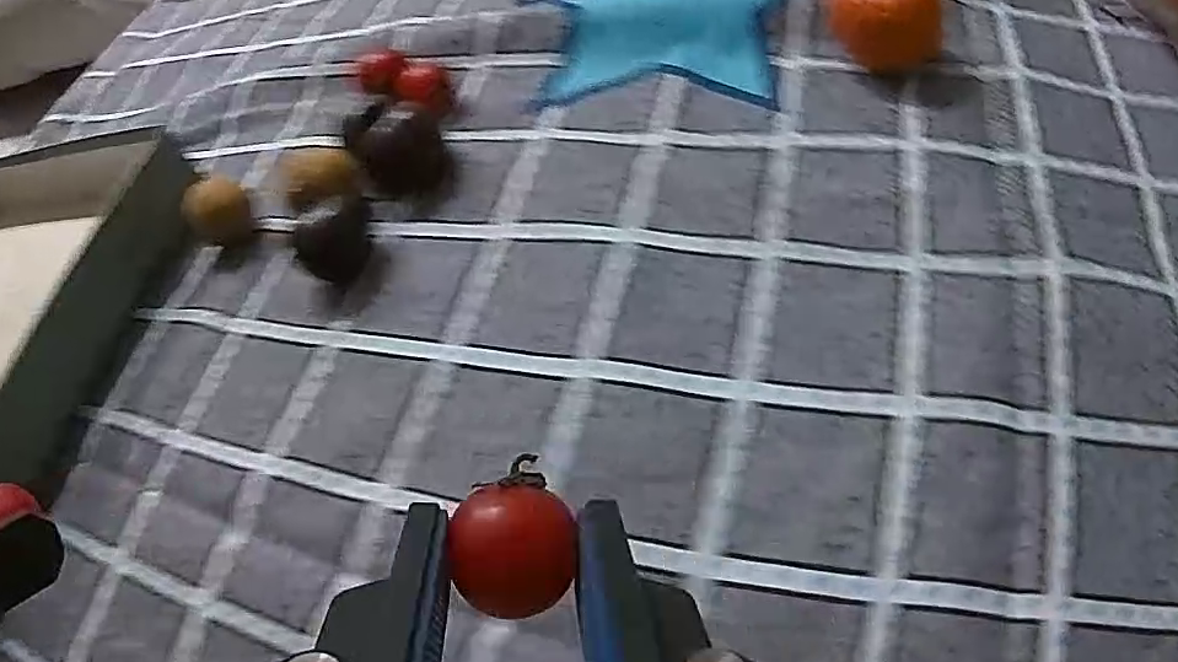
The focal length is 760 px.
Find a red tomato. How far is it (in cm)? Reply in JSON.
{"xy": [509, 538], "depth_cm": 10.8}
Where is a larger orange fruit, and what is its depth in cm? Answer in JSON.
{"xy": [883, 11], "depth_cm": 19.6}
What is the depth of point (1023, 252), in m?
0.163
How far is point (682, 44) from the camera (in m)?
0.250
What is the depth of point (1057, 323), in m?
0.149
